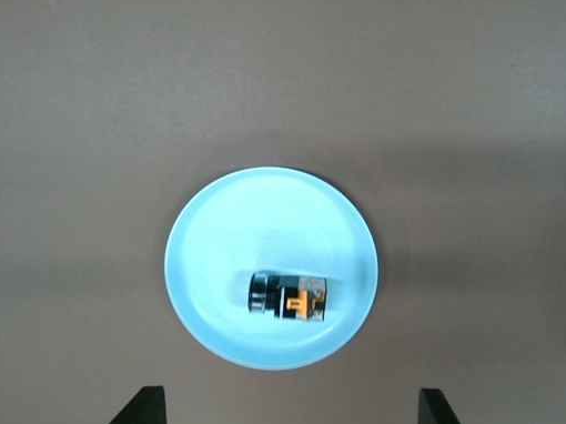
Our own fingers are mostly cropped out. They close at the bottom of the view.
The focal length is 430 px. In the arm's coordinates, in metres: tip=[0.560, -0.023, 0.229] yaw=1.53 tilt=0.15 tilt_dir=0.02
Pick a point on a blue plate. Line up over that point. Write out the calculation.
Blue plate: pixel (279, 221)
Going straight down, the gripper lands at: (304, 258)
Offset right in the picture: about -0.021 m
Offset up in the picture: about 0.034 m
Picture right, in the arm's axes = (cos(yaw), sin(yaw)) = (cos(1.53), sin(1.53)) = (0.041, 0.999)
Picture up, in the arm's axes = (-sin(yaw), cos(yaw)) = (-0.999, 0.041)
Move = offset right * picture right + offset up * picture up = -0.021 * (0.041, 0.999) + 0.034 * (-0.999, 0.041) = (-0.035, -0.020) m
New position = tip + move = (0.560, -0.023) + (-0.035, -0.020) = (0.525, -0.043) m
Distance to move = sqrt((-0.035)^2 + (-0.020)^2) = 0.040 m
Lined up to begin with (within 0.02 m)? 0.040 >= 0.02, so no
